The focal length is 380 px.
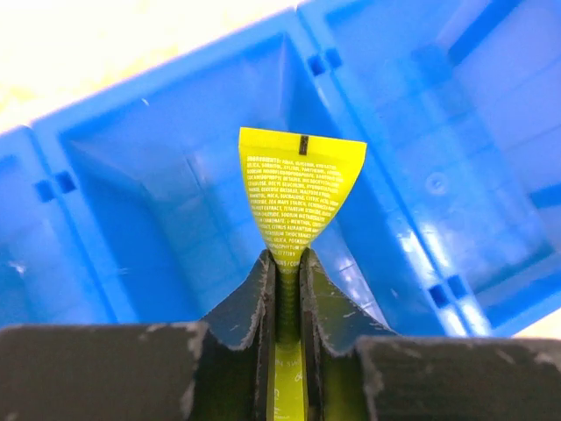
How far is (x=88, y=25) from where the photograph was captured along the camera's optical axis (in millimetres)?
308

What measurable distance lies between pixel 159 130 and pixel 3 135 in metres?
0.076

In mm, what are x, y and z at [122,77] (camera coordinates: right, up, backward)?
(-127, 106, -305)

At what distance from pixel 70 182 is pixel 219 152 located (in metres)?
0.126

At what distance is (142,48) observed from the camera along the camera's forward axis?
307mm

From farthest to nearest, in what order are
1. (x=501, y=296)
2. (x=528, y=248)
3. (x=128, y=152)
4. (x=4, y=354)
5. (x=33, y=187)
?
(x=528, y=248) → (x=501, y=296) → (x=128, y=152) → (x=33, y=187) → (x=4, y=354)

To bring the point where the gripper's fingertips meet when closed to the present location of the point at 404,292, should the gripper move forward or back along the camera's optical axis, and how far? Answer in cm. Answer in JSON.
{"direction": "forward", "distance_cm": 6.0}

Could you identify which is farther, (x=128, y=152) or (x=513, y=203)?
(x=513, y=203)

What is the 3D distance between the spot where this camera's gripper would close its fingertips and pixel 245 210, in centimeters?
14.8

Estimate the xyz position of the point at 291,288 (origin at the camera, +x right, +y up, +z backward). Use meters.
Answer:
(0.004, -0.025, -0.123)

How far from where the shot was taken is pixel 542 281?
0.862 feet

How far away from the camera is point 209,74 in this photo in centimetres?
19.6

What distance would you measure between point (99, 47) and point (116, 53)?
0.014m

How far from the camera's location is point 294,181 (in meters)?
0.130

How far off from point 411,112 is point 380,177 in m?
0.145

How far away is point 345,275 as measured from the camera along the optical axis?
0.288m

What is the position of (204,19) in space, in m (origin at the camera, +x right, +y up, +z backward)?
(-0.062, 0.157, -0.311)

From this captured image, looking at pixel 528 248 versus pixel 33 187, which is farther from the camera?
pixel 528 248

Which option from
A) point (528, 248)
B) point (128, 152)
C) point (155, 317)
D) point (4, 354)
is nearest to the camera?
point (4, 354)

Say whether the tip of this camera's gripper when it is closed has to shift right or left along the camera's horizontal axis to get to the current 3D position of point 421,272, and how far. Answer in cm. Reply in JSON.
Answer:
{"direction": "right", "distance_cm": 6.5}

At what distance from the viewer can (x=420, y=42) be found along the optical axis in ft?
0.992

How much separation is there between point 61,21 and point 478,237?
1.240 feet

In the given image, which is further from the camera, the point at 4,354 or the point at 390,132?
the point at 390,132

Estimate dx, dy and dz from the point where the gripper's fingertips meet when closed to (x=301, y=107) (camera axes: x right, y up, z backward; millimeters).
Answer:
(9, 80, -74)

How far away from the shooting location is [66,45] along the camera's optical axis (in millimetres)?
306

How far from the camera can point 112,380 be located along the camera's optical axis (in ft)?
0.108

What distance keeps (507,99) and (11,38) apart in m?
0.389
